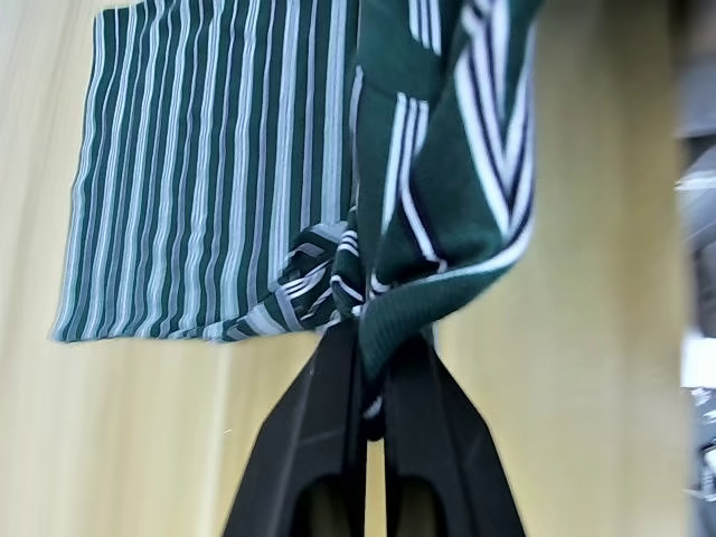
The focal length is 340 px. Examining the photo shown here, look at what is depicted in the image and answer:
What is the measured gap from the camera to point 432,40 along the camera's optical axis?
80 mm

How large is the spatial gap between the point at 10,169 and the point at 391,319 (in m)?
0.509

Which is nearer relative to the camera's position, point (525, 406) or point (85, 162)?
point (525, 406)

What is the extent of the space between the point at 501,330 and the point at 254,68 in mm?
250

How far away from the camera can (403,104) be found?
88mm

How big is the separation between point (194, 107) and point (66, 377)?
245 mm

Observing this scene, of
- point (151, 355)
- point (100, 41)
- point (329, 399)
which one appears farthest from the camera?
point (100, 41)

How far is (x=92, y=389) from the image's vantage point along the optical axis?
26.7 cm

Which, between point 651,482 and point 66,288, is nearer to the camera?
point 651,482

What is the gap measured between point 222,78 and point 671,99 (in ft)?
0.930

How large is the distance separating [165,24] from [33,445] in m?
0.386

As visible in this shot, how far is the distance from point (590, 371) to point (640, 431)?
30 millimetres

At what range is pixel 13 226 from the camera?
0.343 meters

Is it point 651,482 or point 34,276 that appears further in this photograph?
point 34,276

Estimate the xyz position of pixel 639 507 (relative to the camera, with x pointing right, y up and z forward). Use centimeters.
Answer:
(11.6, -9.1, 14.1)

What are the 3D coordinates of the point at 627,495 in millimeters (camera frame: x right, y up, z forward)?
(112, -87, 143)

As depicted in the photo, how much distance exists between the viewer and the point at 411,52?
3.32 inches

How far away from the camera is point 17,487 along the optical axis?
29.1 cm

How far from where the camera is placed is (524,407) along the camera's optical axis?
16.1 cm

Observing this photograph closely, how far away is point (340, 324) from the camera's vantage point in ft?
0.261

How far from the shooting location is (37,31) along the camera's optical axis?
1.274 ft

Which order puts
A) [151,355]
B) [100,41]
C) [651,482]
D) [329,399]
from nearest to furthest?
[329,399] → [651,482] → [151,355] → [100,41]

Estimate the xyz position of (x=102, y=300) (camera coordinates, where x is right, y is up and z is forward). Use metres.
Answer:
(-0.213, -0.008, 0.276)
